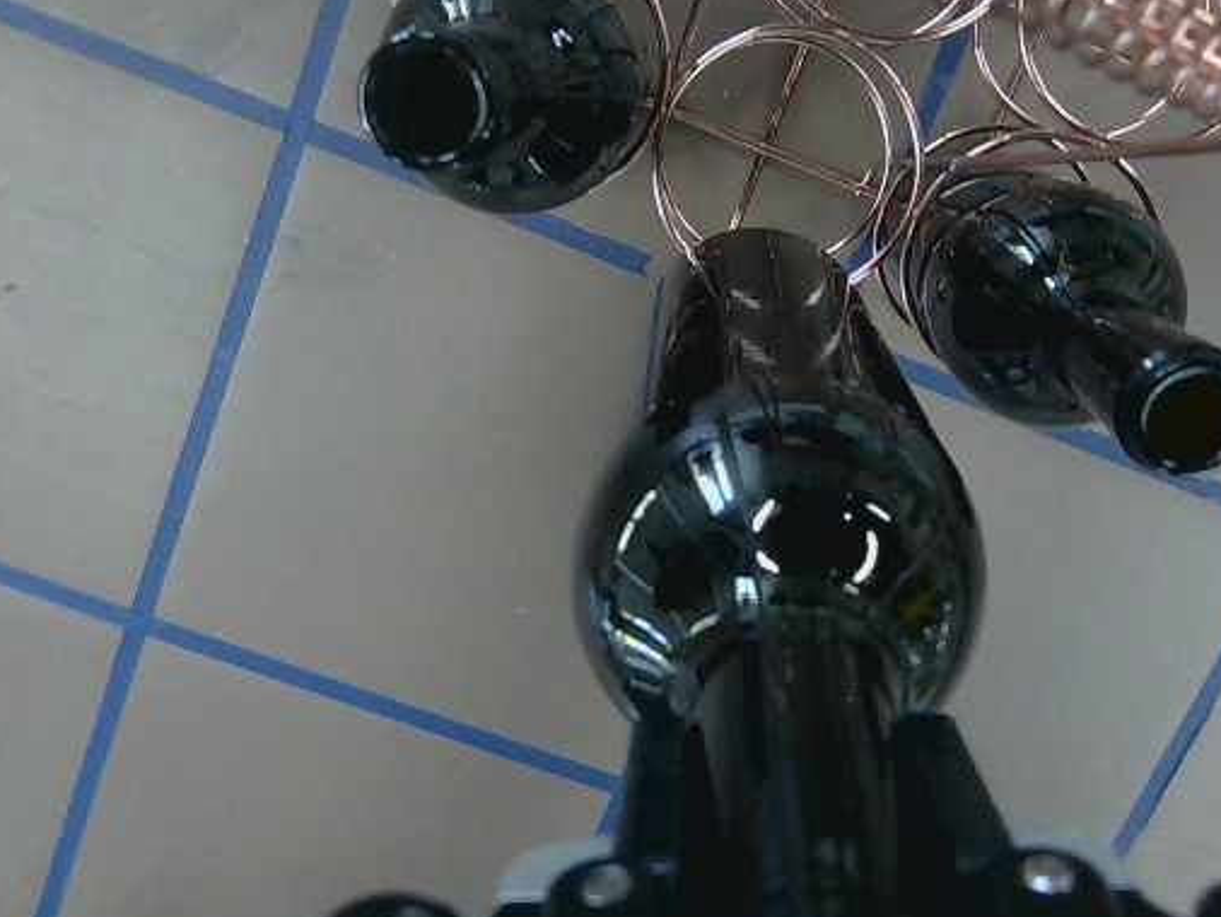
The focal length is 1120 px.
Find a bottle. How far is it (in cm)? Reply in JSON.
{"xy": [503, 90], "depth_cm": 21.8}
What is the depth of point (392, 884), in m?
0.543
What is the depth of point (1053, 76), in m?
0.458
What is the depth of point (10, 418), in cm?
48.4
